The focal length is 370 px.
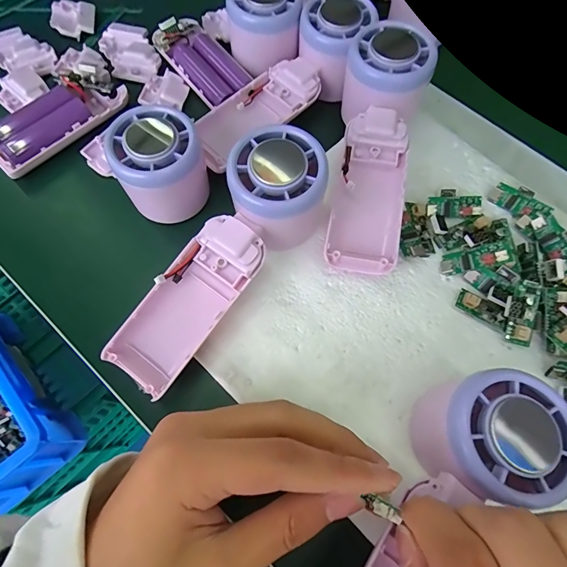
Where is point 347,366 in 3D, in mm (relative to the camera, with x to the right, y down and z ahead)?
(38, 49, 221)

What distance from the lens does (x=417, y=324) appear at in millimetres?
232

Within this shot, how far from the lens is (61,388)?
566 mm

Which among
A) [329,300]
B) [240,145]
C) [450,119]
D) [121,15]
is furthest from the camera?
[121,15]

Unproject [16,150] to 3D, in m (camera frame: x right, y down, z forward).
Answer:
(-0.183, -0.091, 0.257)

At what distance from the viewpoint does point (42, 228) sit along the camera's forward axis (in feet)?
0.892

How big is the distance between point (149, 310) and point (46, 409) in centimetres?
37.9

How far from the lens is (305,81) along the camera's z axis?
274 millimetres

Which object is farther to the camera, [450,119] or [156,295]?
[450,119]

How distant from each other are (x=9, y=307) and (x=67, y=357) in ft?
0.420

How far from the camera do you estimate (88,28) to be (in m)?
0.319

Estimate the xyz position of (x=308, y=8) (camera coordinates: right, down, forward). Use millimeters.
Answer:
(18, -197, 269)

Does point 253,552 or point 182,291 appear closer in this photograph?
point 253,552

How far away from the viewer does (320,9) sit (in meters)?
0.267

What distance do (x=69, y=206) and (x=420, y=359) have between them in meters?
0.265

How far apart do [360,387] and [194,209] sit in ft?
0.524

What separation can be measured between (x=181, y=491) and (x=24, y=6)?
0.418 metres

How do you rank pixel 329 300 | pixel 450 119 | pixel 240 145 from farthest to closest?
pixel 450 119, pixel 329 300, pixel 240 145

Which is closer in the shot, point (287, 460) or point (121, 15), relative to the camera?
point (287, 460)

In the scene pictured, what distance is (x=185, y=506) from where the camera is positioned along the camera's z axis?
0.142 meters

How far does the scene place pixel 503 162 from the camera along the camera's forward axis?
0.955 feet

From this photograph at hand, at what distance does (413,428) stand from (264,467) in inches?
4.16

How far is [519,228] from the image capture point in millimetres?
253
